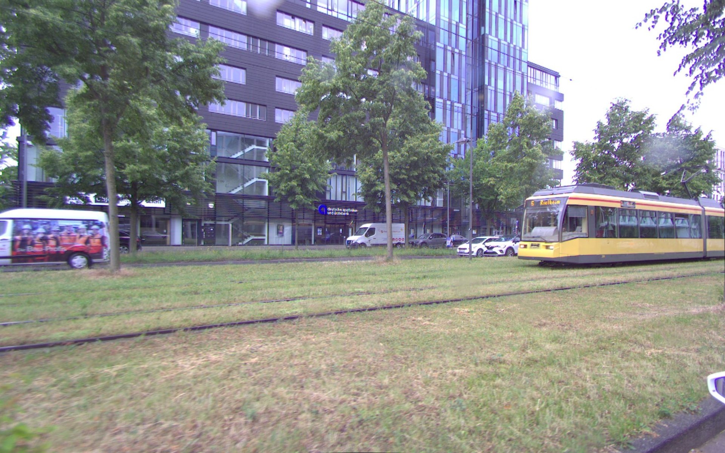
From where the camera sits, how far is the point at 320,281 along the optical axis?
9316 millimetres

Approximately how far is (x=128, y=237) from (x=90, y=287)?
8496 millimetres

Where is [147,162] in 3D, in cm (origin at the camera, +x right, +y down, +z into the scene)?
(-1076, -318, 1838)

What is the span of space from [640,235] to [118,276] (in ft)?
68.1

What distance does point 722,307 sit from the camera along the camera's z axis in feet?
21.5

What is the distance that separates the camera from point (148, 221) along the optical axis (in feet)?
110

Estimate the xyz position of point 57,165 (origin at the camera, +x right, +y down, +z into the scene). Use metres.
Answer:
(-14.70, -2.95, 17.76)

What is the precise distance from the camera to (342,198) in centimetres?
4317

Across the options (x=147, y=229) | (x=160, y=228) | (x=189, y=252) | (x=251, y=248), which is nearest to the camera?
(x=189, y=252)

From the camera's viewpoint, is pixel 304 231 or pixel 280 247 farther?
pixel 304 231

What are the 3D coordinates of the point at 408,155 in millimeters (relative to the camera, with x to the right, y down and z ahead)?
(3116, -5179, 27154)

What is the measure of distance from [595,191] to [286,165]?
17547 millimetres

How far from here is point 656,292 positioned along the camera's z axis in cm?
862

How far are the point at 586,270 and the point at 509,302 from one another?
26.5 feet

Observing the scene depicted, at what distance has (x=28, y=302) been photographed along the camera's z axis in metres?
6.14

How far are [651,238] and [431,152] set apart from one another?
14669 mm

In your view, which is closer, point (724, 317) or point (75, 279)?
point (724, 317)

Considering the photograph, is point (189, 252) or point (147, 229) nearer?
point (189, 252)

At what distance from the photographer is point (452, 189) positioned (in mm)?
37825

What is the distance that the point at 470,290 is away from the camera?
8.37m

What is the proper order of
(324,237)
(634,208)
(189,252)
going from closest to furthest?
1. (634,208)
2. (189,252)
3. (324,237)

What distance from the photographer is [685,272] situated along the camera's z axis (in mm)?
12865

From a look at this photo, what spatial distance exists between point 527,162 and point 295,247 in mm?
13933
